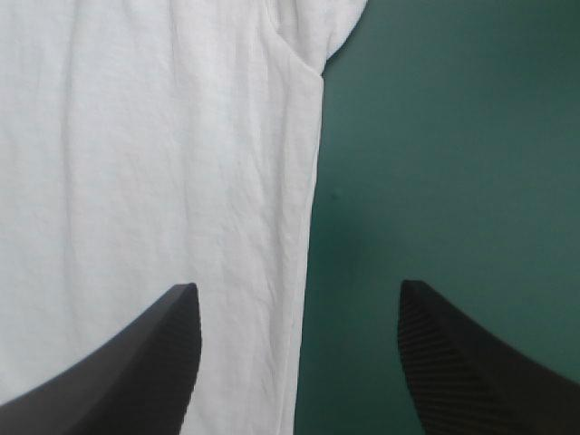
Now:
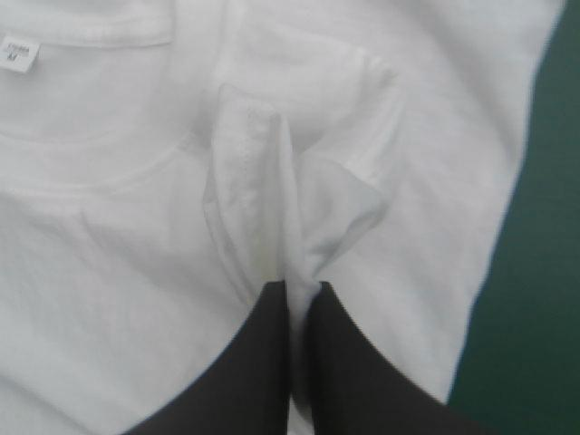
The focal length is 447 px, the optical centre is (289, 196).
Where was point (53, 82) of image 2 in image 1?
out of view
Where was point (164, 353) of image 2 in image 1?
[47, 336]
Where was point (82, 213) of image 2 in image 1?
out of view
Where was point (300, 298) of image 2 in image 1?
moved
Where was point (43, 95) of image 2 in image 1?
out of view
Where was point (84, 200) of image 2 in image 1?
out of view
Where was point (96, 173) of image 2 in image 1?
out of view
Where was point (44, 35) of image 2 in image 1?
out of view
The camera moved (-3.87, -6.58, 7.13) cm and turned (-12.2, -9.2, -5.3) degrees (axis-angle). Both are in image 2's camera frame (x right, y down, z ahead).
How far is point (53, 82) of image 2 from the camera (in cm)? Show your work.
Same point in image 1: out of view, so can't triangulate
Depth by eye: about 20.5 cm
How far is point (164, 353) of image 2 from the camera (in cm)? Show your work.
Same point in image 1: (47, 336)
Lens distortion: small
Corrected for the turn = (47, 336) rotated by (12.2, 9.2, 5.3) degrees = (134, 213)
Parallax in y = 213 - 353 = -140 px
Pixels from centre = 213 - 196 = 17 px
Depth = (focal length * move down - pixels from centre * move ahead) / parallax = (447 * (-6.58) - 17 * 7.13) / (-140) = (-2941.26 - 121.21) / (-140) = -3062.47 / (-140) = 21.9 cm
